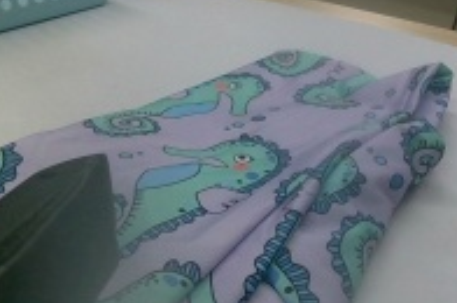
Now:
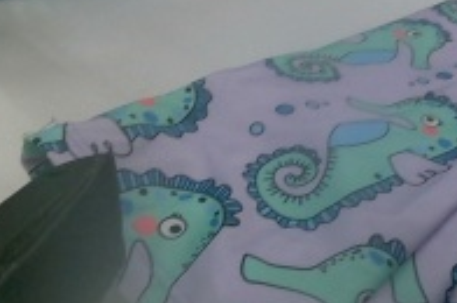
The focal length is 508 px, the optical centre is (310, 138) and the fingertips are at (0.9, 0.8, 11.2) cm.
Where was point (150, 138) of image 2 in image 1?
out of view
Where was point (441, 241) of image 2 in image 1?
[237, 258]
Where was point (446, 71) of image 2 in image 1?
[260, 114]
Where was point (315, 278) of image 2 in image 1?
out of view
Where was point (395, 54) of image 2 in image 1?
[216, 105]
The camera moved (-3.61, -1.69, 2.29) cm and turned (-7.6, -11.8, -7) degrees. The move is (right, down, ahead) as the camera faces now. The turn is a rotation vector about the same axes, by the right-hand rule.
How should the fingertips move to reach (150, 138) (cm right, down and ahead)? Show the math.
Same point in image 1: out of view, so can't triangulate
Estimated depth ≈ 19.5 cm
Right of the camera = (x - centre x) × depth / focal length = (150 - 310) × 19.5 / 508 = -6.1 cm
Down from the camera = (y - centre y) × depth / focal length = (138 - 138) × 19.5 / 508 = 0.0 cm
From the fingertips = (right, down, depth) - fingertips = (-6.1, 0.0, 19.5) - (0.9, 0.8, 11.2) = (-7.0, -0.8, 8.3) cm
Between the fingers? no
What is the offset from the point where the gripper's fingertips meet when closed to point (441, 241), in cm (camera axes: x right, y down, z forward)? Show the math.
Same point in image 1: (237, 258)
Lens distortion: small
With the camera's turn undone = (237, 258) rotated by (7.6, 11.8, 7) degrees = (333, 185)
Disparity in x = 333 - 441 = -108 px
Pixels from centre = 333 - 310 = 23 px
Depth = (focal length × move right - pixels from centre × move ahead) / disparity = (508 × (-3.61) - 23 × 2.29) / (-108) = (-1833.88 - 52.67) / (-108) = -1886.55 / (-108) = 17.5 cm
Right of the camera = (x - centre x) × depth / focal length = (441 - 310) × 17.5 / 508 = 4.5 cm
Down from the camera = (y - centre y) × depth / focal length = (241 - 138) × 17.5 / 508 = 3.5 cm
From the fingertips = (right, down, depth) - fingertips = (4.5, 3.5, 17.5) - (0.9, 0.8, 11.2) = (3.6, 2.7, 6.3) cm
Between the fingers? no
